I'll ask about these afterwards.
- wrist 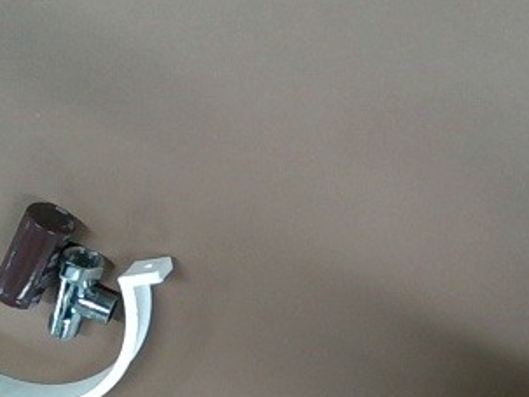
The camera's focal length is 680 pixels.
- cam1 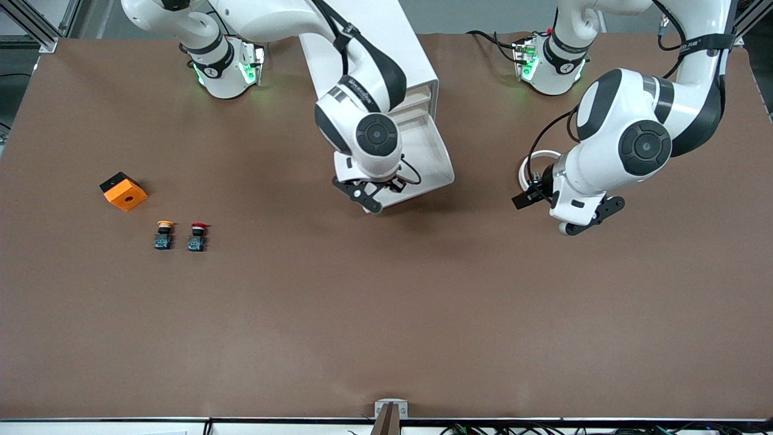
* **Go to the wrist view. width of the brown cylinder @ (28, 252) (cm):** 2.8
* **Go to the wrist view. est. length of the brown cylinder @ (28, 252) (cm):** 6.6
